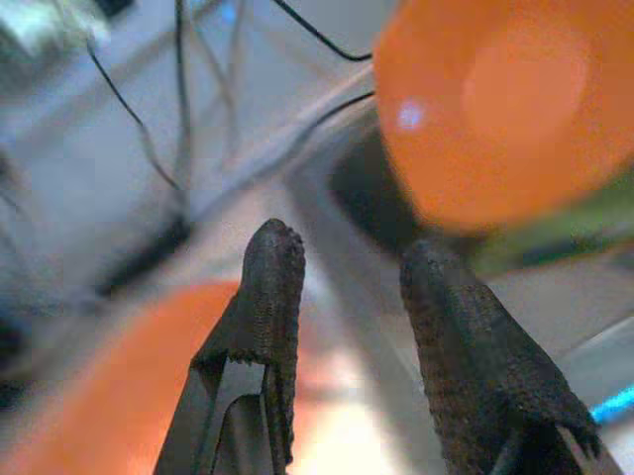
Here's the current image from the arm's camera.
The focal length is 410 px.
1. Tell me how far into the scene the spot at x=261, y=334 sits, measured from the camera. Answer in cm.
Approximately 6.5cm.
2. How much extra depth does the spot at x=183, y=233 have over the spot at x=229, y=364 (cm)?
43.2cm, approximately.
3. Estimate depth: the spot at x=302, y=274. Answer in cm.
9.2cm from the camera.
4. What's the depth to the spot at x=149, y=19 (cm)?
Estimated at 42.4cm.
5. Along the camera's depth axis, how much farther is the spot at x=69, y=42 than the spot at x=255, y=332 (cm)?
I'd say 33.9cm.
